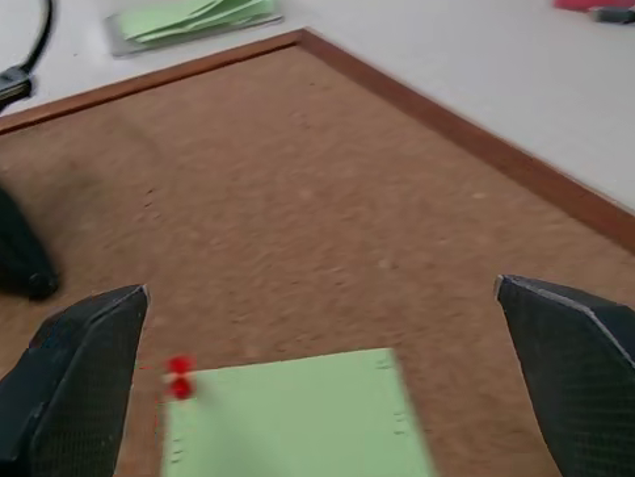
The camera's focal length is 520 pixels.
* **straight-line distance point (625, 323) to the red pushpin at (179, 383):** 0.120 m
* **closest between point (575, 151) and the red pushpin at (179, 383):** the red pushpin at (179, 383)
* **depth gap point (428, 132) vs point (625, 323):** 0.186 m
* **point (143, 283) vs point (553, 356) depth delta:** 0.101 m
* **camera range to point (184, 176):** 0.239 m
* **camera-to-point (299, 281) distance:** 0.189 m
